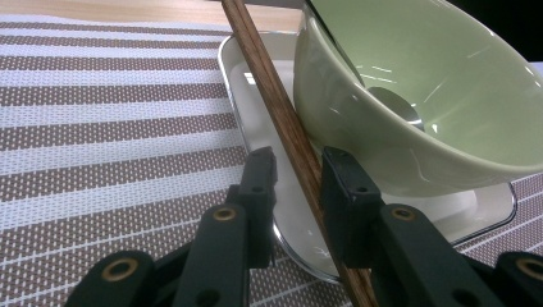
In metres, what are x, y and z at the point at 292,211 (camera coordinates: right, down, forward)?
(0.010, 0.027, 0.128)

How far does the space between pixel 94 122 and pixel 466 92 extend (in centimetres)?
19.6

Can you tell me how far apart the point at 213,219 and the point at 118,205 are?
0.224 ft

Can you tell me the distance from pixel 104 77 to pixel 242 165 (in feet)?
0.28

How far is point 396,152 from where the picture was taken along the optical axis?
0.09m

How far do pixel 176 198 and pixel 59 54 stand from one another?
104 mm

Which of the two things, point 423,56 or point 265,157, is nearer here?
point 265,157

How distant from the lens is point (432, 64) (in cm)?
16.4

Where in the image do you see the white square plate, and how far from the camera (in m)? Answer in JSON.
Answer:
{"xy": [246, 99], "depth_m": 0.161}

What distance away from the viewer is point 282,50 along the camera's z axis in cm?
18.7

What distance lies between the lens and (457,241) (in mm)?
132

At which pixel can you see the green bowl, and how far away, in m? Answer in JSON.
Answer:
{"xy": [415, 96], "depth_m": 0.173}

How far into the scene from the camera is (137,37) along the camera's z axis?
0.17 m

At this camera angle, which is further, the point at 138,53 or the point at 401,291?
the point at 138,53

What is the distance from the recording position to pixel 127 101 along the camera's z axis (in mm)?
140

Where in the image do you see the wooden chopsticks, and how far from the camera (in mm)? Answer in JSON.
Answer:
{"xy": [282, 109], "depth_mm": 121}

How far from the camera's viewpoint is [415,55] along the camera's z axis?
0.544ft

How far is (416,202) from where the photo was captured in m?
0.15

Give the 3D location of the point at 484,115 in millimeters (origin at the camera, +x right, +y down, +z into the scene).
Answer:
(113, -20, 145)
